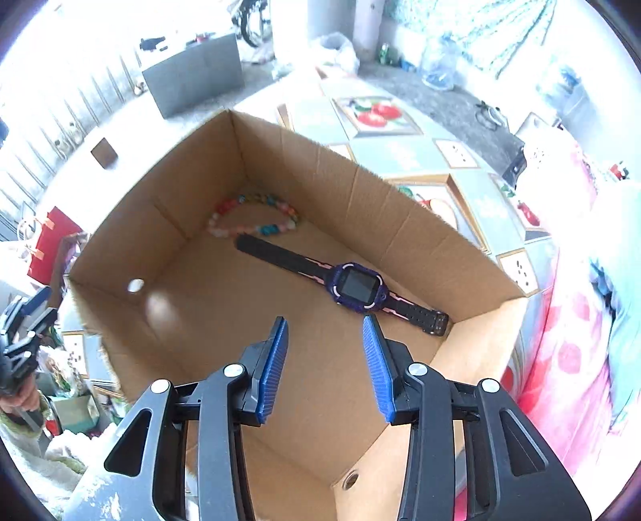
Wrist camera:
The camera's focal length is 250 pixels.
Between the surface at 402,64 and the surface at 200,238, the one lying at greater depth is the surface at 402,64.
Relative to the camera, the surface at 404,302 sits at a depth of 210 millimetres.
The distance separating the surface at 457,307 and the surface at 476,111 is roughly 1673 millimetres.
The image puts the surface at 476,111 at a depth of 1173 millimetres.
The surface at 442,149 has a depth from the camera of 299 millimetres.
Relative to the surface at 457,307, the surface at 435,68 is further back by 940 millimetres.
